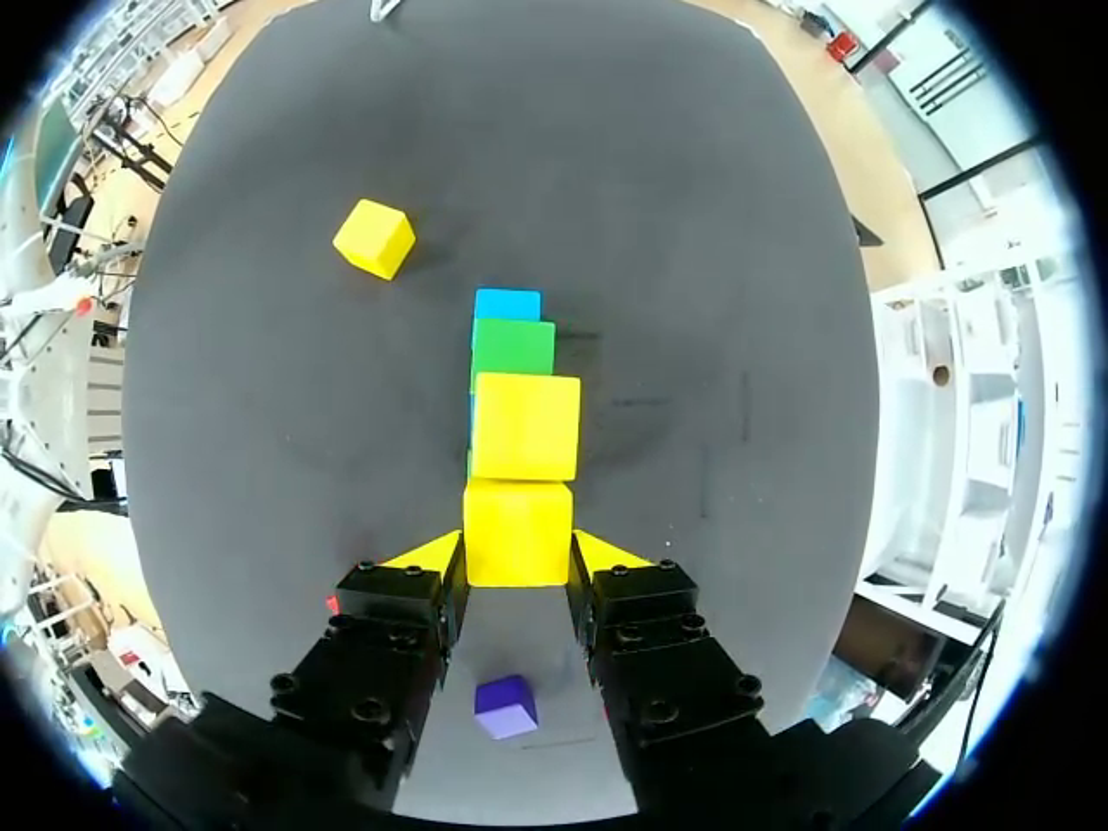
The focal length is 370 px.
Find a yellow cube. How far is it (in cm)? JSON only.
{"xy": [516, 530], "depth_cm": 9.8}
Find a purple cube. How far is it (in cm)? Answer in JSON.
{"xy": [506, 707], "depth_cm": 16.0}
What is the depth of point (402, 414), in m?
0.185
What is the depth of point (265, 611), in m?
0.173
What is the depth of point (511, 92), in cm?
19.5
